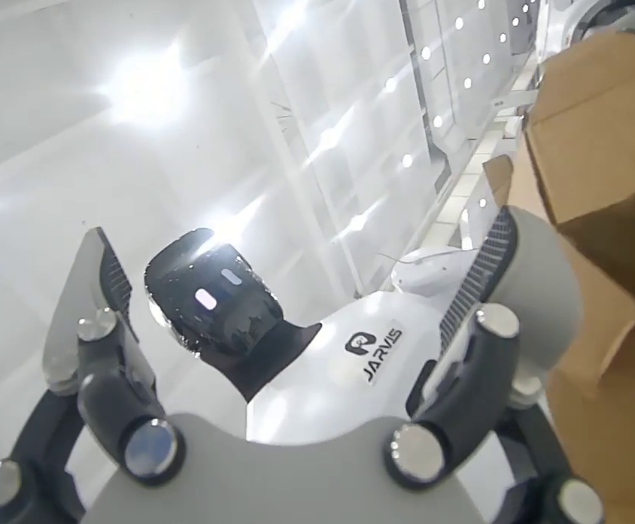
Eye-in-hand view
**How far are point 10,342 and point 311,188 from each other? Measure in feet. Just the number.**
12.5

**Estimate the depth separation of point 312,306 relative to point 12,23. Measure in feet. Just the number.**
8.3

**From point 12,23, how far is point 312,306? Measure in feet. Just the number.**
15.2

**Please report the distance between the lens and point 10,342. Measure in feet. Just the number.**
10.8

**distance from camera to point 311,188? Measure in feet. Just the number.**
15.9

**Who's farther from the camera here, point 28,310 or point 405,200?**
point 405,200

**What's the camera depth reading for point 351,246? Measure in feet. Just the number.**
18.2

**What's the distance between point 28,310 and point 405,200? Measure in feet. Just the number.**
17.8

